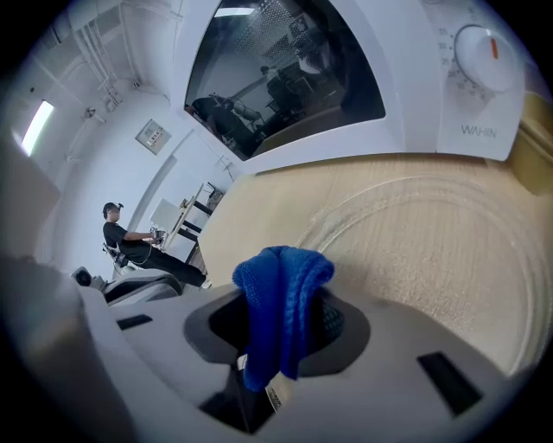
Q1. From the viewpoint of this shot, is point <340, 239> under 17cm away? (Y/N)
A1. Y

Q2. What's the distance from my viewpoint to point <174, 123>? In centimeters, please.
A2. 173.0

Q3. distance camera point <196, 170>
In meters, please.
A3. 2.194

